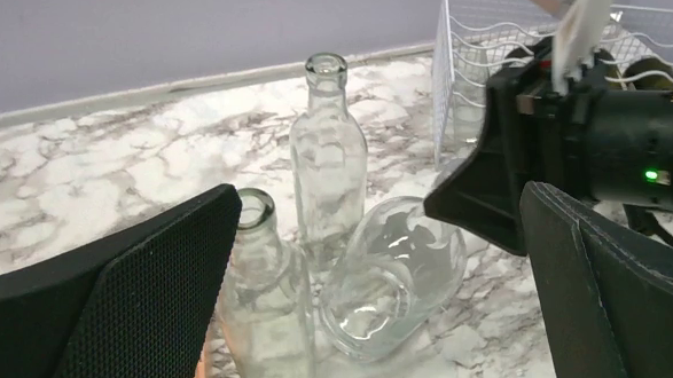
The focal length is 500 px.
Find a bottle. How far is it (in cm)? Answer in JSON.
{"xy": [329, 148], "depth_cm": 38.0}
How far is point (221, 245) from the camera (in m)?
0.135
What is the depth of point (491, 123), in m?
0.248
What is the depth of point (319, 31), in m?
0.752
